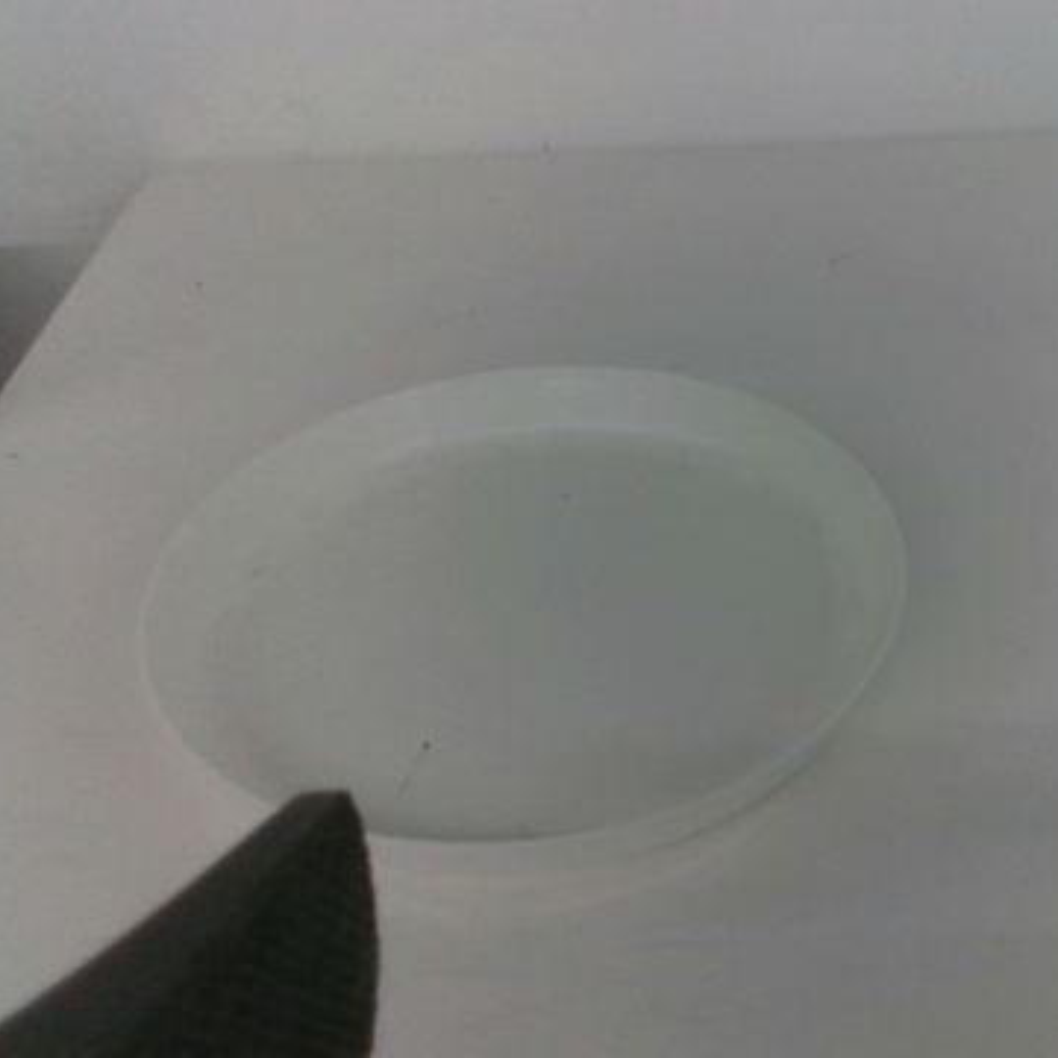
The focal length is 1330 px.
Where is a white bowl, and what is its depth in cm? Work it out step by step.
Location: (533, 601)
Endpoints: (159, 566), (893, 643)
Apparent size = √((893 − 159)² + (643 − 566)²) = 738 px
True size ≈ 18.5 cm
Depth = focal length × true size ÷ apparent size = 1330 × 18.5 ÷ 738 = 33.3 cm
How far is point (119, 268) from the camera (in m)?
0.52
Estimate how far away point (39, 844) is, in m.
0.29
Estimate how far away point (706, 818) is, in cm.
27.7
